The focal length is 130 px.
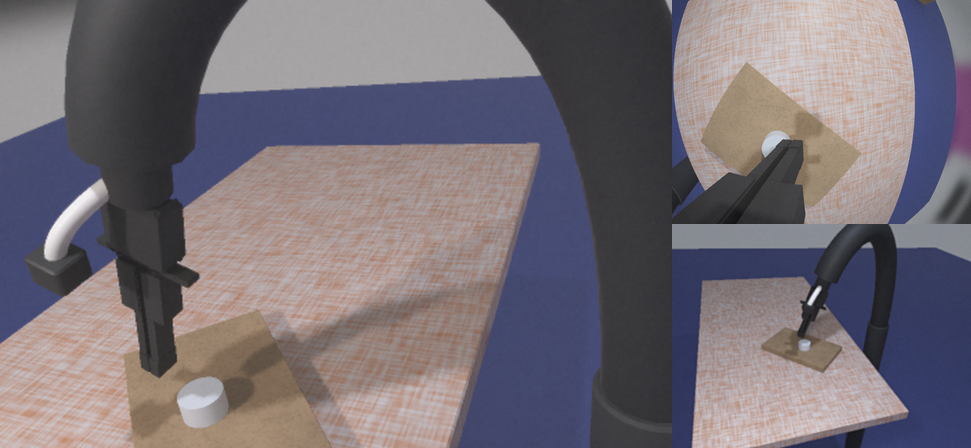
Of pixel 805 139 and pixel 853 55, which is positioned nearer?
pixel 805 139

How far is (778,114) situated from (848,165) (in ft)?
0.498

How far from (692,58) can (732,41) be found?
89mm

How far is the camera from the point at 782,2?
16.0 centimetres

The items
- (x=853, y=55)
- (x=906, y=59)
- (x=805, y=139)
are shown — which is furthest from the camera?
(x=906, y=59)

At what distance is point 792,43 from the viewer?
0.588ft

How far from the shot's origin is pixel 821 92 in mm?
205

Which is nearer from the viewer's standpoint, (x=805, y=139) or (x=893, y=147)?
(x=805, y=139)

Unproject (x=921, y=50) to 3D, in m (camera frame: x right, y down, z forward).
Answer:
(1.563, -0.971, 1.392)

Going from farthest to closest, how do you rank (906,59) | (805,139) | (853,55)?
(906,59) > (853,55) > (805,139)

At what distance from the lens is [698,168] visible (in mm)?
149

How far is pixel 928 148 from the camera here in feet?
5.895

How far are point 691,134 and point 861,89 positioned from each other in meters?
0.334

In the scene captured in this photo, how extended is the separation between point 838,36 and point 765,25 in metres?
0.127

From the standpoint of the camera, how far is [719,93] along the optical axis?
15.5 centimetres

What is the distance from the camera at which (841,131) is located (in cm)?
22.5

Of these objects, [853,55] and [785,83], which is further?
[853,55]

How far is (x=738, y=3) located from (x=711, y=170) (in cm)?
31.9

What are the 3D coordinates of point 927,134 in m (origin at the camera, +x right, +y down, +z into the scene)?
(1.877, 0.395, 1.678)

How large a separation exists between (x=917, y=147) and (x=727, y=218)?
7.723 feet

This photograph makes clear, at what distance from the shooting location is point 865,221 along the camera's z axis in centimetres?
30.8

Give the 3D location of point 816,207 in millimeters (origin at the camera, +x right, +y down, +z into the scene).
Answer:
(-11, 221, 236)

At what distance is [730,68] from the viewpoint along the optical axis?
0.156 metres
